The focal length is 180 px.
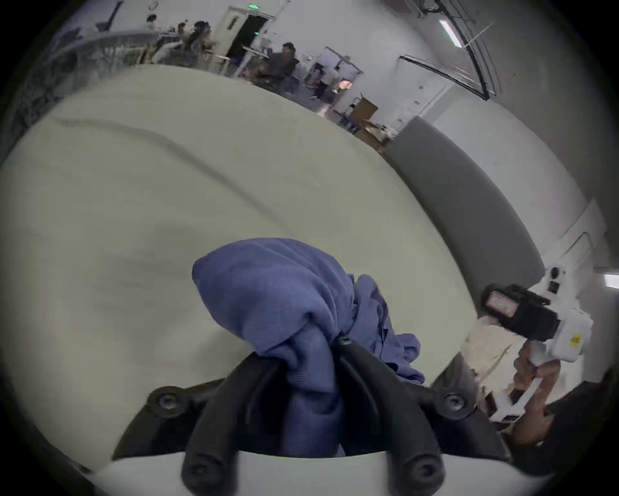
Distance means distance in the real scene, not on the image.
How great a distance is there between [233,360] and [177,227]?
0.159 m

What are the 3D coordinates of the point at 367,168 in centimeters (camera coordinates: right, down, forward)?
(27.5, -38.0, 79.6)

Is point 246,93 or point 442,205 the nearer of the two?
point 246,93

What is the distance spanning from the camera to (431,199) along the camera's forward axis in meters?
1.024

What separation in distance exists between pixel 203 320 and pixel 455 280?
961mm

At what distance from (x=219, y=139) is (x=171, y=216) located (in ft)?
0.749

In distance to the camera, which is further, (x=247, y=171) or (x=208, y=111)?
(x=208, y=111)

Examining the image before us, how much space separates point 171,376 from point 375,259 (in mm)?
381

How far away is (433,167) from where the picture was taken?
39.58 inches

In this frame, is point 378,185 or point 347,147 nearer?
point 378,185

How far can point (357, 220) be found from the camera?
421mm

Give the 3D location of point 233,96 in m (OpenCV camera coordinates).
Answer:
(-0.296, -0.588, 0.512)

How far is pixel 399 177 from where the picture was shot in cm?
124.2

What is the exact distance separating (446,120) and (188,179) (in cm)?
893.9

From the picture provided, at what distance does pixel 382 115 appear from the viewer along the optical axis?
6197 millimetres

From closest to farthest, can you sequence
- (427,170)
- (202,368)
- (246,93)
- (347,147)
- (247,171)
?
(202,368) → (247,171) → (246,93) → (347,147) → (427,170)

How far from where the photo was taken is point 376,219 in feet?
1.615

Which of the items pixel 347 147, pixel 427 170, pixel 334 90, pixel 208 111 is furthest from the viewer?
pixel 334 90

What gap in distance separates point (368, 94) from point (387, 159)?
686.7cm

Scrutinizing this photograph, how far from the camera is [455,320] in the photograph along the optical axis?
1.544 ft

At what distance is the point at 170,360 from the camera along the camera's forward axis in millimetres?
110

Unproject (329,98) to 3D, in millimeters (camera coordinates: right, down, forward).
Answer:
(736, -5680, 5441)

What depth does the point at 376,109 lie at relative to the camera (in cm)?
417.4
